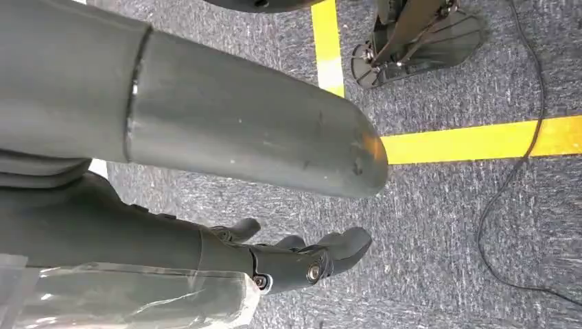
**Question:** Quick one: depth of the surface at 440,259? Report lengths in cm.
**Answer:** 59.0 centimeters

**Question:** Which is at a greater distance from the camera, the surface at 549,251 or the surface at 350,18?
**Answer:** the surface at 350,18

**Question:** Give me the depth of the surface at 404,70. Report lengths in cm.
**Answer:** 57.4 centimeters

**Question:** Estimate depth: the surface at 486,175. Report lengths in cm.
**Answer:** 53.5 centimeters

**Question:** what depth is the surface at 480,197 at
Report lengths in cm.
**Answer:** 54.4 centimeters

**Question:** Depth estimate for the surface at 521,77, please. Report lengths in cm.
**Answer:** 49.3 centimeters

